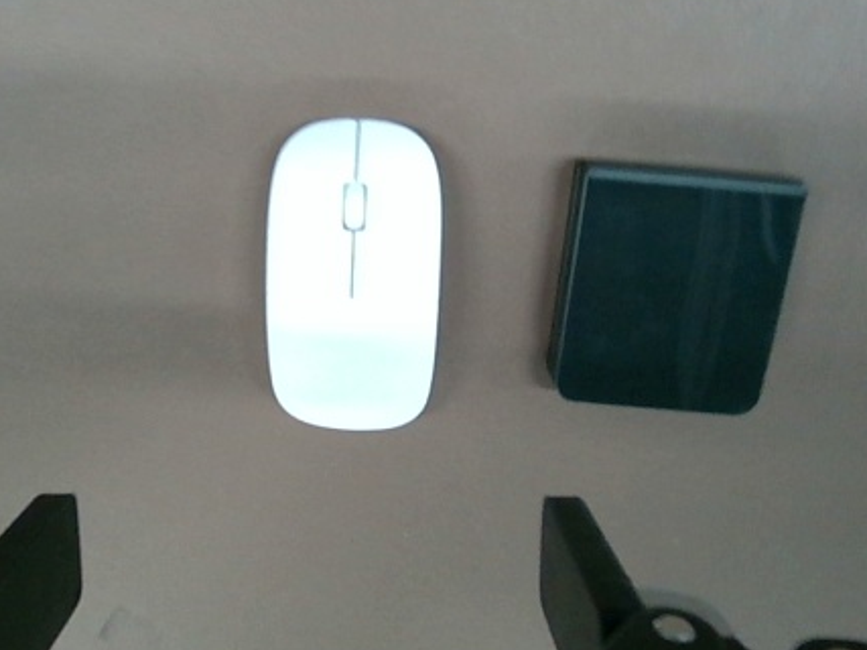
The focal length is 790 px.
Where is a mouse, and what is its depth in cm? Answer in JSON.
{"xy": [356, 193], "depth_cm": 25.0}
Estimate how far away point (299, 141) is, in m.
0.255
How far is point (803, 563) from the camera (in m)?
0.300
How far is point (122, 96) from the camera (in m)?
0.269
